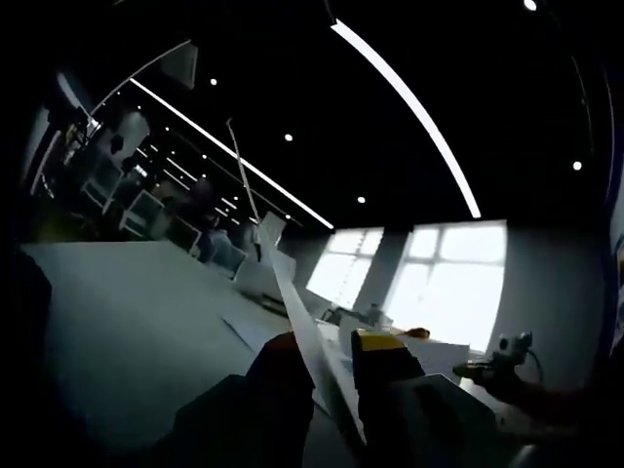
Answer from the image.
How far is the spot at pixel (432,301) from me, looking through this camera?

Roughly 2.43 m.

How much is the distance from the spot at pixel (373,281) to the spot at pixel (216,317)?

Roughly 3.31 m.

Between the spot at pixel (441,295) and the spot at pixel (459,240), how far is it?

Roughly 0.86 m.

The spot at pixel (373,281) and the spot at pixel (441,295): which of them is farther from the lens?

The spot at pixel (373,281).

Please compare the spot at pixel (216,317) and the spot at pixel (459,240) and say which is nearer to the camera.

The spot at pixel (216,317).

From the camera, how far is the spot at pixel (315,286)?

Roughly 4.63 m.

